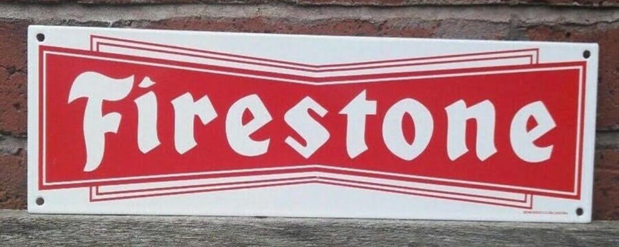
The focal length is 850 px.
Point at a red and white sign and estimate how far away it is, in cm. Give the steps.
Pixel: (309, 125)
Endpoints: (32, 121), (591, 134)
Apparent size = sqrt((591 - 32)^2 + (134 - 121)^2) = 559 px
Real size ≈ 30.5 cm
Distance = focal length * real size / apparent size = 850 * 30.5 / 559 = 46.4 cm
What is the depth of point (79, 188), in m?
0.464
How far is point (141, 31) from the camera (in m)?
0.460
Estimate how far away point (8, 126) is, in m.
0.471
